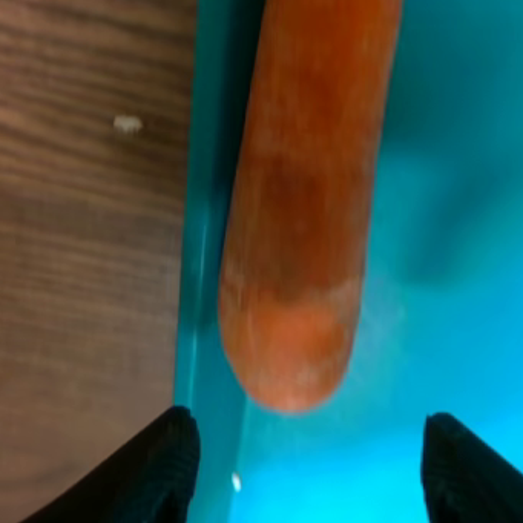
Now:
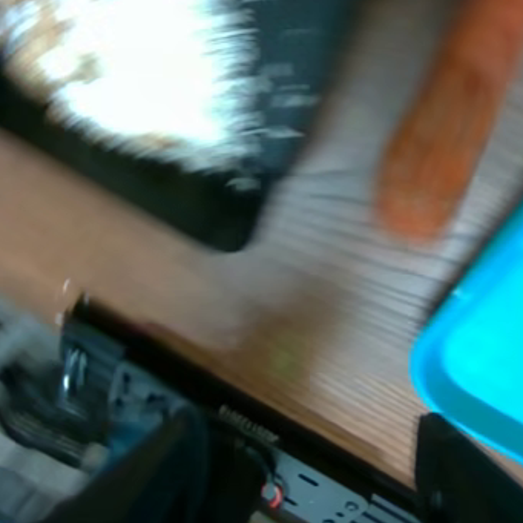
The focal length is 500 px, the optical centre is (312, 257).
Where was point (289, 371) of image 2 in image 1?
out of view
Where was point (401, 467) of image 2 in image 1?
out of view
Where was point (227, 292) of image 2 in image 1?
out of view
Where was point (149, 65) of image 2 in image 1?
out of view
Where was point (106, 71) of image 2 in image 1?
out of view
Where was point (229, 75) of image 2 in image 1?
out of view
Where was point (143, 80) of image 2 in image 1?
out of view
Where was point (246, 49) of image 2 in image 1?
out of view
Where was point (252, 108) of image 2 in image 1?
out of view
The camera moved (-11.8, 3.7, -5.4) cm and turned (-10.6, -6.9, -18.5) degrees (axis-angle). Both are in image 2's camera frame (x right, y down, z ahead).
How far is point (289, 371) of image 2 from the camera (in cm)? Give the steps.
In image 1: out of view, so can't triangulate
Depth: about 33.2 cm
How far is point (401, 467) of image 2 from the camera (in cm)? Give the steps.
In image 1: out of view, so can't triangulate
Depth: about 34.8 cm
